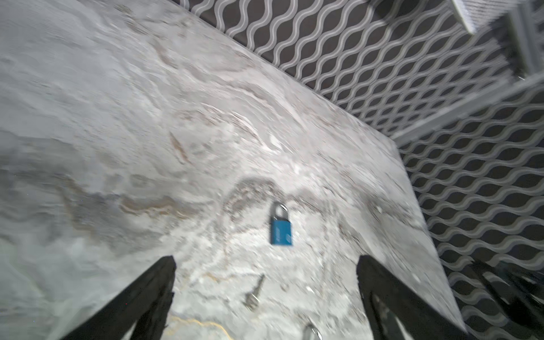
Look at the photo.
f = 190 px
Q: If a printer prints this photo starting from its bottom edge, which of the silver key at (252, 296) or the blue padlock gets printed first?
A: The silver key.
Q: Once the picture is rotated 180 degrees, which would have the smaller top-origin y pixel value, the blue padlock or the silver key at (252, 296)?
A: The silver key.
